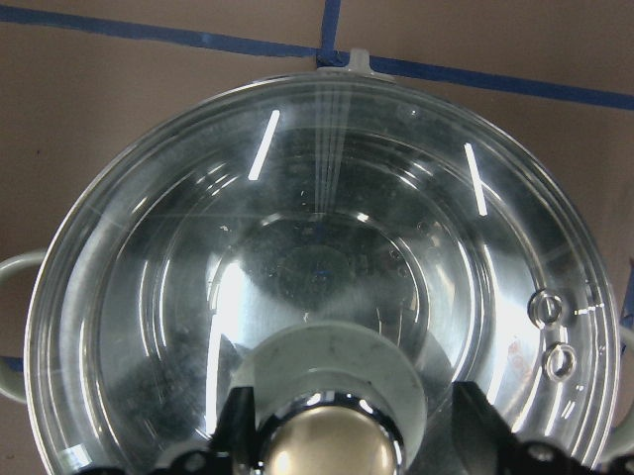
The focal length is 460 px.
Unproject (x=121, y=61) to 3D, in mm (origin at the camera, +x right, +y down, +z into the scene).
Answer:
(-132, -113, 299)

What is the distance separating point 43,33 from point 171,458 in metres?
0.301

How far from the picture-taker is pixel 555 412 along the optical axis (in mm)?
205

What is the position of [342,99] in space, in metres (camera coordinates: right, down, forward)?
(0.008, -0.056, 0.190)

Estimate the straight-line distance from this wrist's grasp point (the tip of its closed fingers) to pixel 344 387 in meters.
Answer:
0.027

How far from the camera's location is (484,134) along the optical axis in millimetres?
188

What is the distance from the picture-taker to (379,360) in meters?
0.151

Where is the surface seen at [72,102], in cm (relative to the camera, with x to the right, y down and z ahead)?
(-16.6, -8.8, 30.2)

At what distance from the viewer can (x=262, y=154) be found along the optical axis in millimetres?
206

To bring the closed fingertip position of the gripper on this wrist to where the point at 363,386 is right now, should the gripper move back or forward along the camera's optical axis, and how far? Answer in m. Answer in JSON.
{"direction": "back", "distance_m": 0.020}

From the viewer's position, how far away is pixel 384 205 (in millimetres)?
236

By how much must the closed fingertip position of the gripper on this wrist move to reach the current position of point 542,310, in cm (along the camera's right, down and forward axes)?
(8.8, -2.6, 4.7)

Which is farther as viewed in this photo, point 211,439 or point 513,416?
point 513,416

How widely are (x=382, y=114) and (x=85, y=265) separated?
138 mm

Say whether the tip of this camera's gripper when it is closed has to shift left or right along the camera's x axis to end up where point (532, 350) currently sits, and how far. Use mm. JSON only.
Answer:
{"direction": "right", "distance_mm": 87}

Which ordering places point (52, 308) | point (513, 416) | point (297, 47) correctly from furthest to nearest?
point (297, 47), point (513, 416), point (52, 308)

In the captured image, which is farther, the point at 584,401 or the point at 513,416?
the point at 513,416

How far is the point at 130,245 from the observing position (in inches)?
7.74

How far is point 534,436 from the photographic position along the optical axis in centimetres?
20.8

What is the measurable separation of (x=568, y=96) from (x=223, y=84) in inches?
9.12

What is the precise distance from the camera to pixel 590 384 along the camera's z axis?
0.643 ft

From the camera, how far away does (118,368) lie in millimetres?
203

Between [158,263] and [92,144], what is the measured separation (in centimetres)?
14.4

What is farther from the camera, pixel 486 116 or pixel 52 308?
pixel 486 116

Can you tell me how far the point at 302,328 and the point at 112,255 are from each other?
91 millimetres

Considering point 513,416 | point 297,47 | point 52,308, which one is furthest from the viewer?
point 297,47

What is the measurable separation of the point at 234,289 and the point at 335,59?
16.8 centimetres
